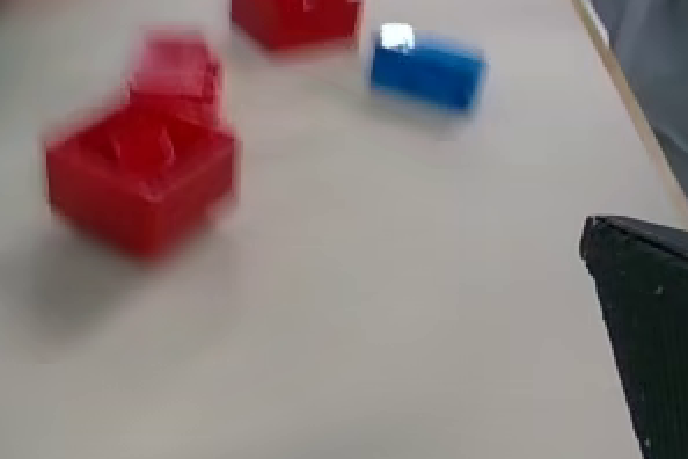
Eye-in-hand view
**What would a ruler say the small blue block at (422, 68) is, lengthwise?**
approximately 33 mm

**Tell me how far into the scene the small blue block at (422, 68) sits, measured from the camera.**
approximately 268 mm

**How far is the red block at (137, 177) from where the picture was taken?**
approximately 205 mm

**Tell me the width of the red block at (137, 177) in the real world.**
approximately 40 mm

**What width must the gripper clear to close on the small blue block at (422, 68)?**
approximately 18 mm

